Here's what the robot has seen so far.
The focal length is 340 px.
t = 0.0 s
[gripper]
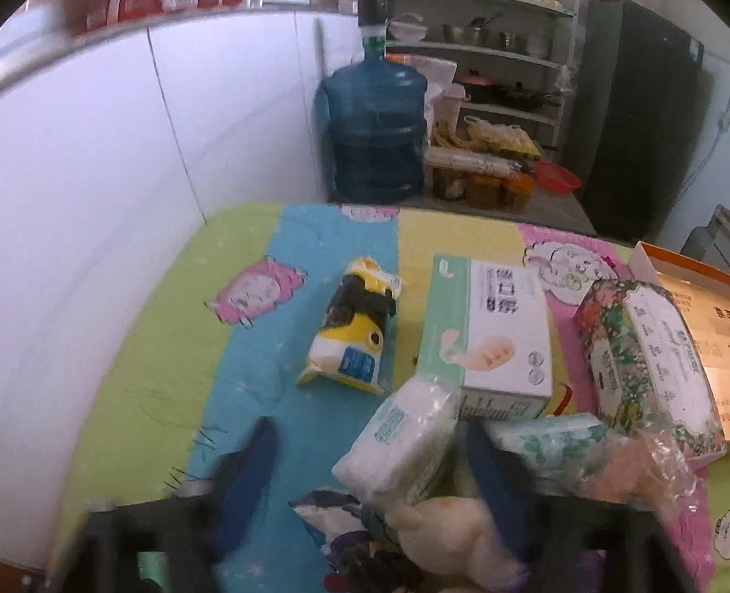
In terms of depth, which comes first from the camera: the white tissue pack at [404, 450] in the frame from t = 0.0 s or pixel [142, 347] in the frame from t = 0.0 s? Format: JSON {"value": "white tissue pack at [404, 450] in the frame from t = 0.0 s"}
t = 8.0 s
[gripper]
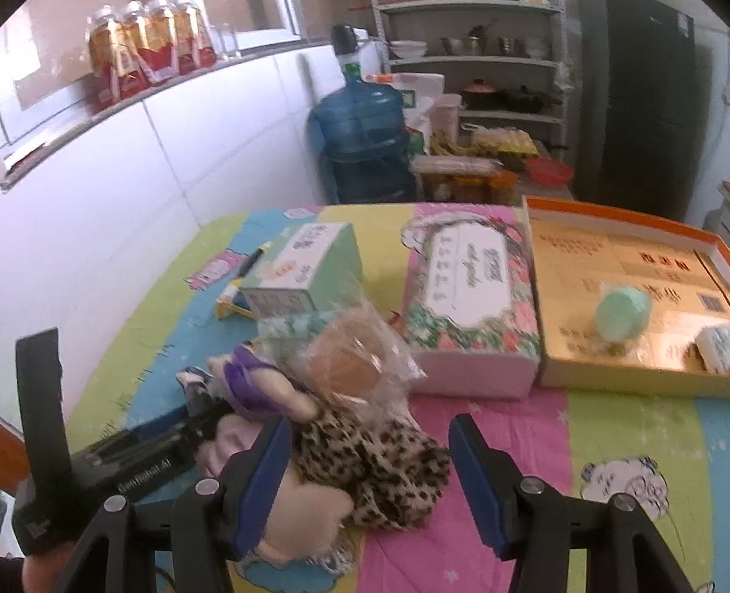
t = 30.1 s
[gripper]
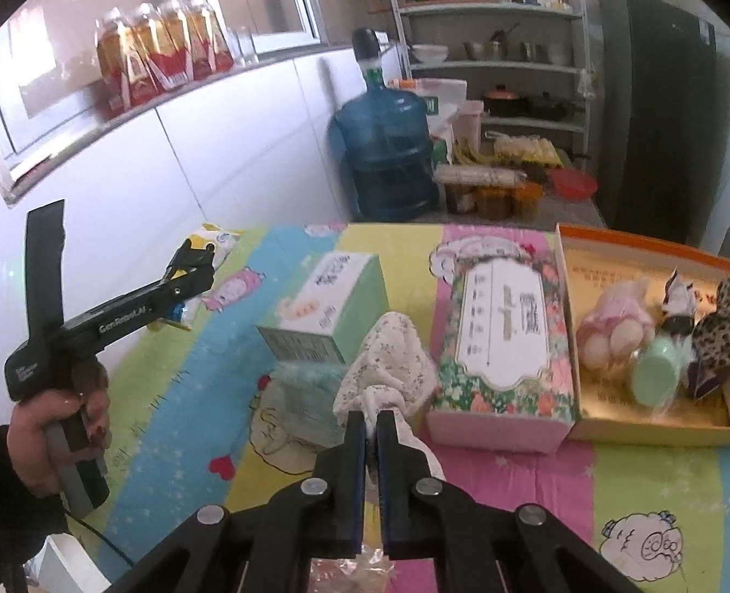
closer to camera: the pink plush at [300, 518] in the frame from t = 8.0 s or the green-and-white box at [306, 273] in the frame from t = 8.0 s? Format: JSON {"value": "pink plush"}
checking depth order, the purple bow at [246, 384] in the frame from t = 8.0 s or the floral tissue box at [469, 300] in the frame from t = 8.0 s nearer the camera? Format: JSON {"value": "purple bow"}
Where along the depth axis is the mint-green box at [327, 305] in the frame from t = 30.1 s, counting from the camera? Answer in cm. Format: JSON {"value_cm": 23.3}
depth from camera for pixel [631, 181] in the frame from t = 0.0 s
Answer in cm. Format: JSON {"value_cm": 139.1}
